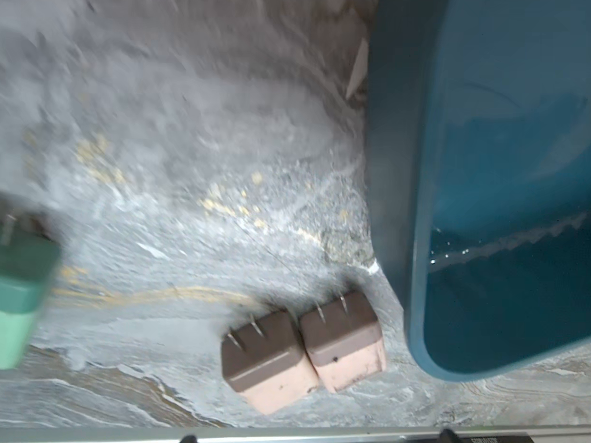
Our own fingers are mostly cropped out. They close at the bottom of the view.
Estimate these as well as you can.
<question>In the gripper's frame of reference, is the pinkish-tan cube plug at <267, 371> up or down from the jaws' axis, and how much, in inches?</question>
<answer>Move the gripper 1.4 inches down.</answer>
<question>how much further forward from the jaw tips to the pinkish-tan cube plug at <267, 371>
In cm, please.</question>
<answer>About 6.2 centimetres, forward only.</answer>
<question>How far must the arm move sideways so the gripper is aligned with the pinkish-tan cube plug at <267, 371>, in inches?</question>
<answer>That's 1.1 inches left.</answer>
